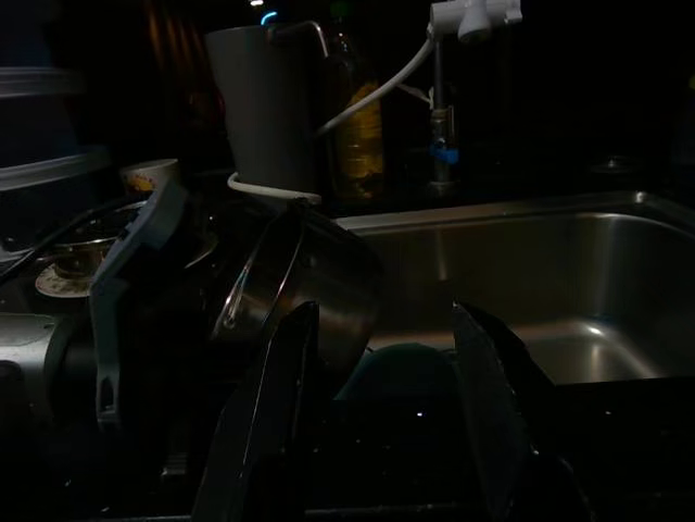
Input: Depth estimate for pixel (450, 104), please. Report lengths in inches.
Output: Close to 23.7 in.
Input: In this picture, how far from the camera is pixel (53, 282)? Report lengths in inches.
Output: 17.7 in.
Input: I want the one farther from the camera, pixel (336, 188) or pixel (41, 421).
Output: My answer is pixel (336, 188).
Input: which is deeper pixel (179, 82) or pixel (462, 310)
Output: Pixel (179, 82) is more distant.
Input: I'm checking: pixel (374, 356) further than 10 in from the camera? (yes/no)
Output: yes
